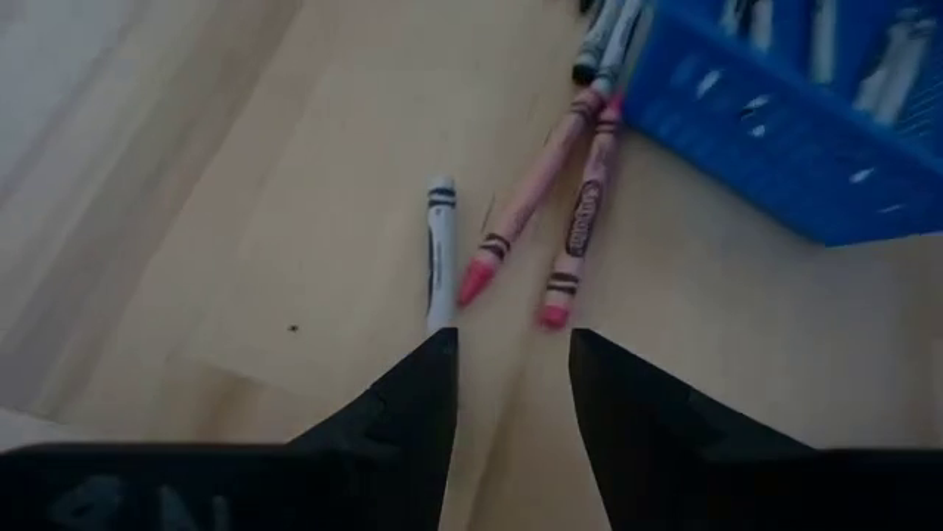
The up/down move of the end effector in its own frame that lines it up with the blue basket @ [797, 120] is 0.050 meters up.
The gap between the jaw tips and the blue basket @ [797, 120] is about 0.098 meters.
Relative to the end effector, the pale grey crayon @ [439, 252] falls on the left.
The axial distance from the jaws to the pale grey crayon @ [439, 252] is 0.045 meters.
